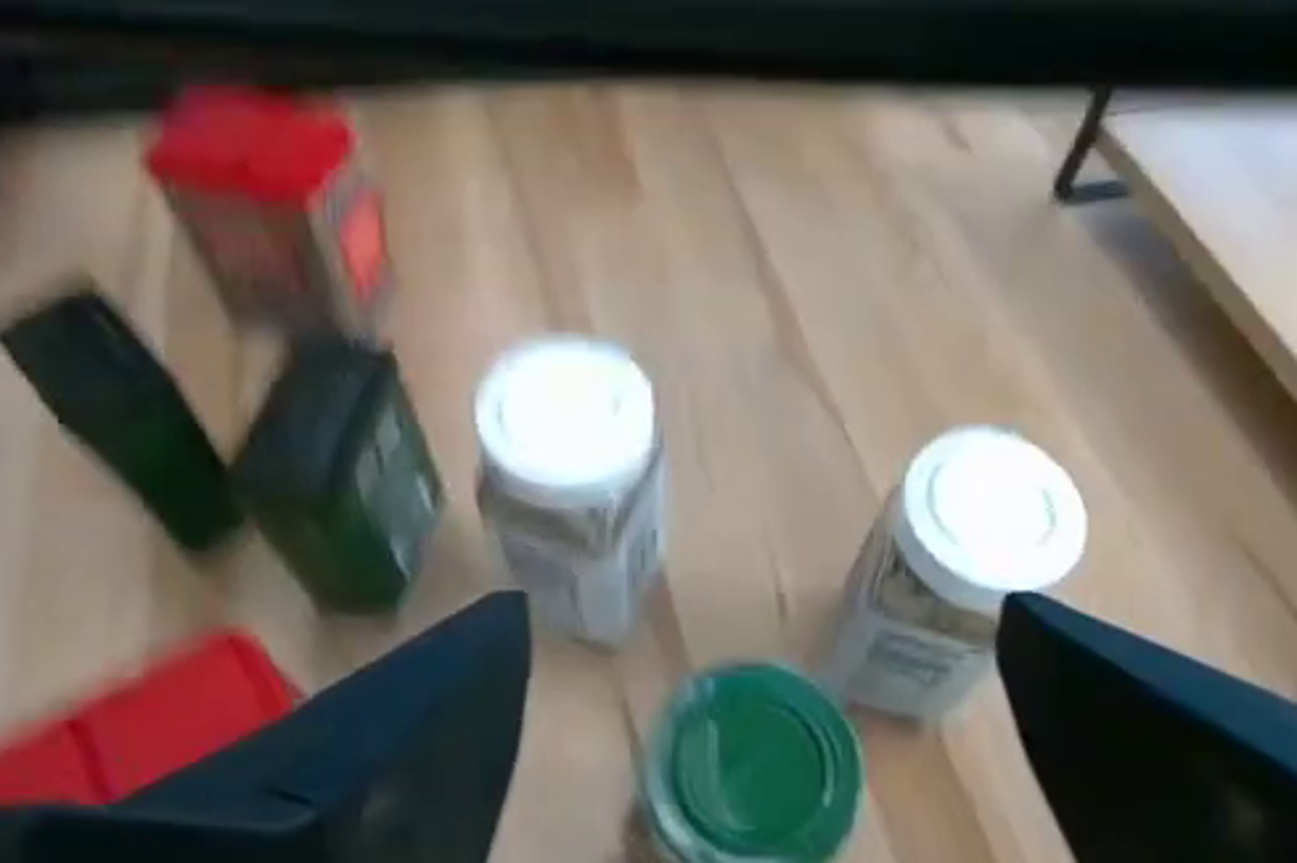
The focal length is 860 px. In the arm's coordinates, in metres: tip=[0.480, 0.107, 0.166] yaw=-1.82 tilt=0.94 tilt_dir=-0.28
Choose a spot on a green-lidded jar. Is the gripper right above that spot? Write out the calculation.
Green-lidded jar: pixel (753, 774)
Where the gripper would land: (724, 771)
Error right in the image ≈ 0.006 m
Error up in the image ≈ 0.000 m
Image right, in the arm's axes = (cos(yaw), sin(yaw)) = (cos(-1.82), sin(-1.82)) = (-0.247, -0.969)
Image up, in the arm's axes = (-sin(yaw), cos(yaw)) = (0.969, -0.247)
Move = error right * image right + error up * image up = 0.006 * (-0.247, -0.969) + 0.000 * (0.969, -0.247) = (-0.001, -0.006) m
New position = tip + move = (0.480, 0.107) + (-0.001, -0.006) = (0.479, 0.101) m
Distance to move = sqrt((-0.001)^2 + (-0.006)^2) = 0.006 m
Lined up (within 0.02 m)? 0.006 < 0.02, so yes
